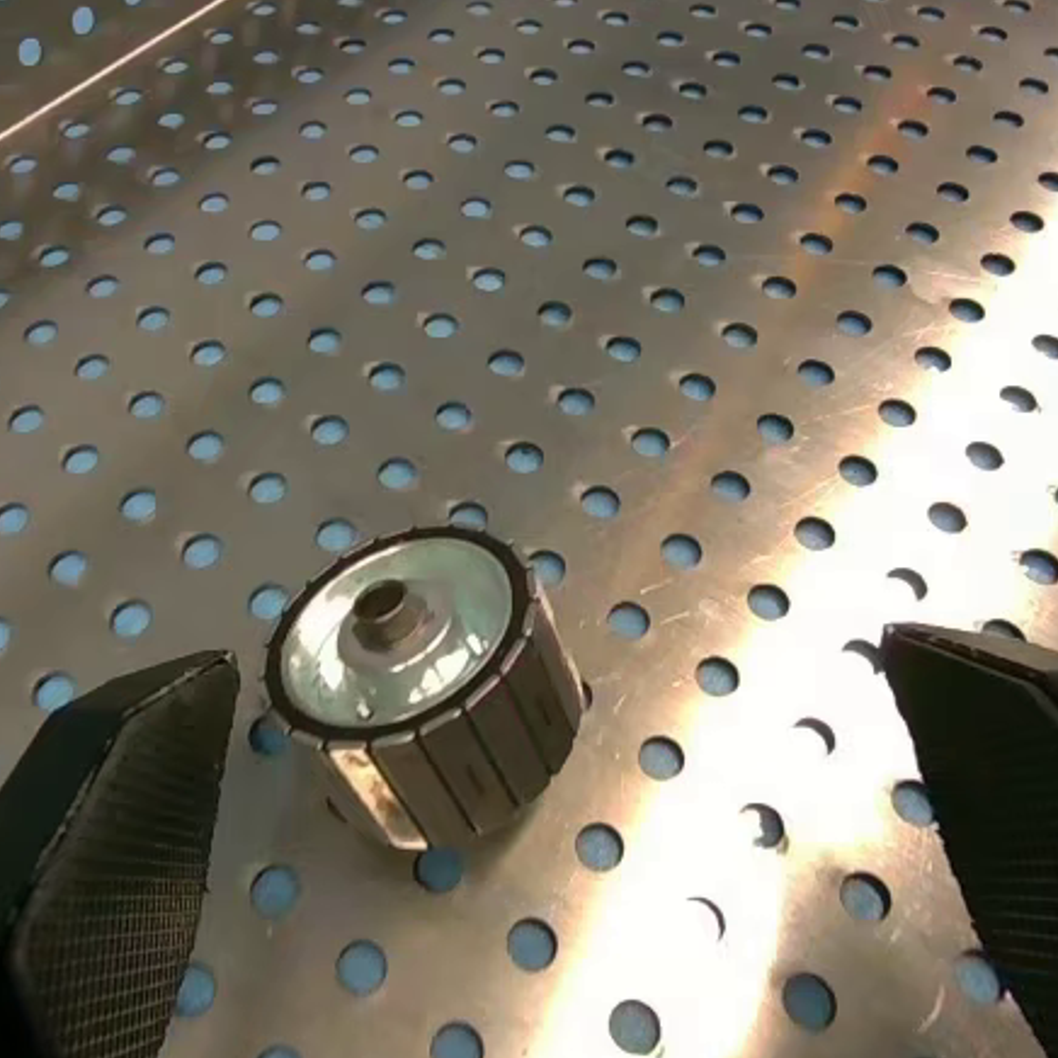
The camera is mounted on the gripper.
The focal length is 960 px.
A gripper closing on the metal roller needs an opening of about 0.032m.
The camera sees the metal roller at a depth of 0.115m.
